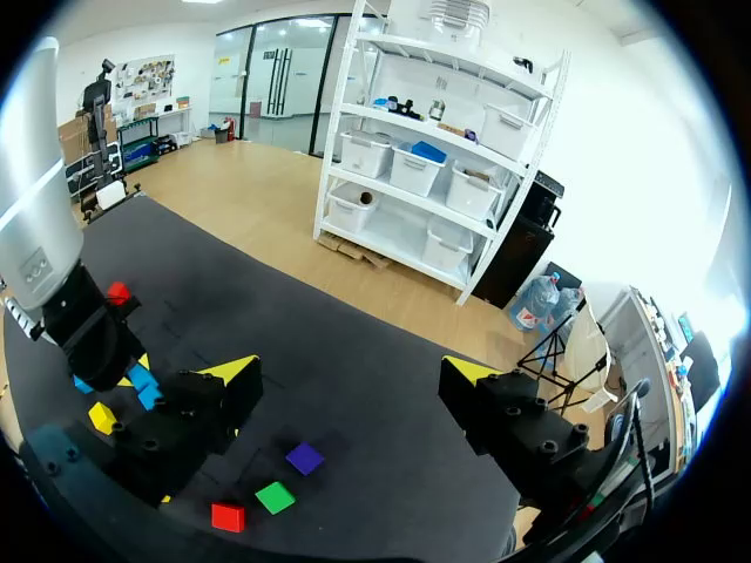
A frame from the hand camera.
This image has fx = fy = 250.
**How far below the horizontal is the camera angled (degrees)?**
40 degrees.

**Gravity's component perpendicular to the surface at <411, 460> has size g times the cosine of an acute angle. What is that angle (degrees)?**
0 degrees.

